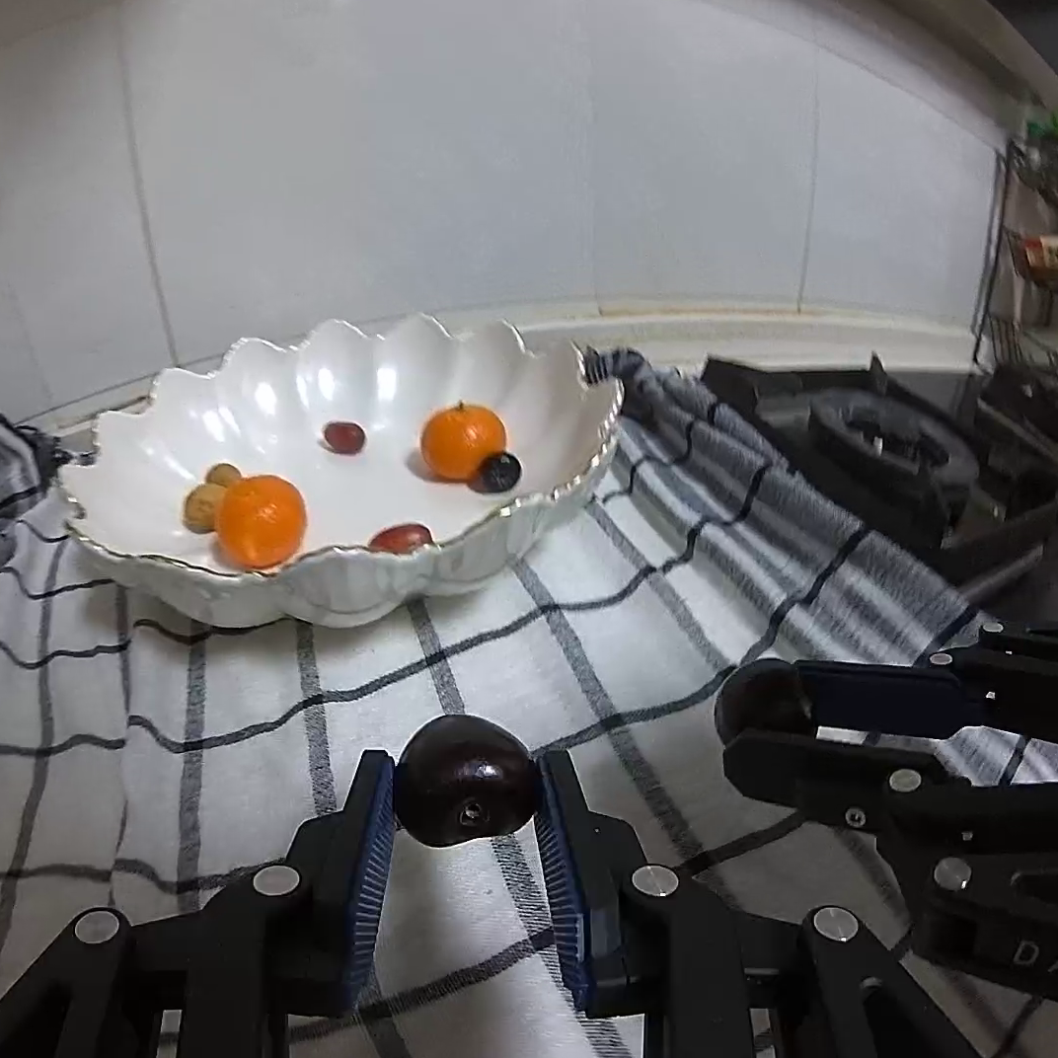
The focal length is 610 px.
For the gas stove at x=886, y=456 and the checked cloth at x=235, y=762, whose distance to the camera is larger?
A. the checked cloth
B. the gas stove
B
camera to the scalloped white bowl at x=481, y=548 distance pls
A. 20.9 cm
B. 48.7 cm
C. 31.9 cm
A
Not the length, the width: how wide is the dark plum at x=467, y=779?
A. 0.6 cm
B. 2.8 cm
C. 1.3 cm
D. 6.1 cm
B
